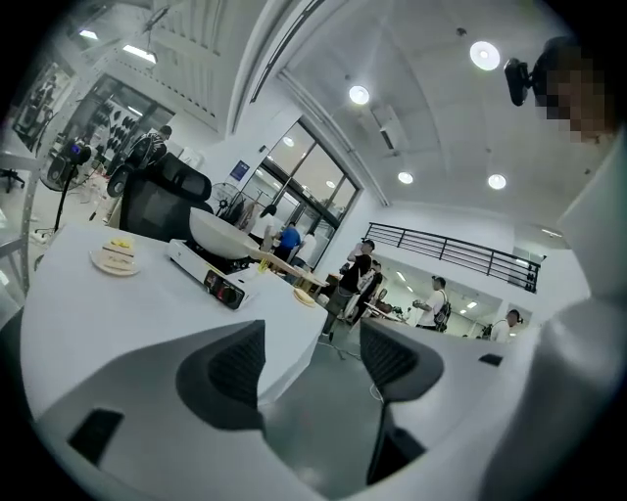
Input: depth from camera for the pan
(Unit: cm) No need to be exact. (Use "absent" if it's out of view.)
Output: ~43 centimeters
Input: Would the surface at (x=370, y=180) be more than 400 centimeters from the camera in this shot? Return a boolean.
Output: True
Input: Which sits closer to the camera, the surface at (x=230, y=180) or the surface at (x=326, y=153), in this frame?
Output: The surface at (x=230, y=180)
